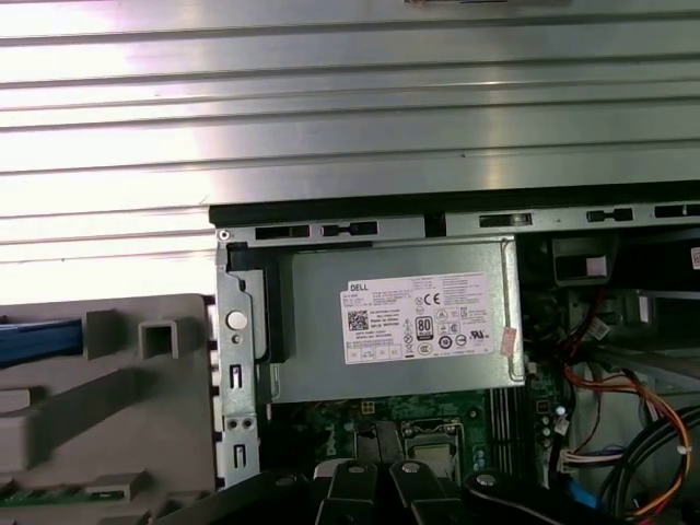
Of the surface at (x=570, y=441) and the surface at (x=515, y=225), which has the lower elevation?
the surface at (x=570, y=441)
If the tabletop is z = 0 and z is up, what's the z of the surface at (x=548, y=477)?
approx. 23 millimetres
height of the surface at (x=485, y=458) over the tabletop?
approx. 17 millimetres
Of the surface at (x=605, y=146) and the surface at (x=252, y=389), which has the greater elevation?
the surface at (x=252, y=389)
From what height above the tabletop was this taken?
approx. 379 millimetres
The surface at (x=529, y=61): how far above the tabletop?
approx. 0 millimetres
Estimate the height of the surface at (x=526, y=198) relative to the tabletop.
approx. 168 millimetres
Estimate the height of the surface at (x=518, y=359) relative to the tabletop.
approx. 156 millimetres
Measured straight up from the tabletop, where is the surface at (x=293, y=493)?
approx. 274 millimetres
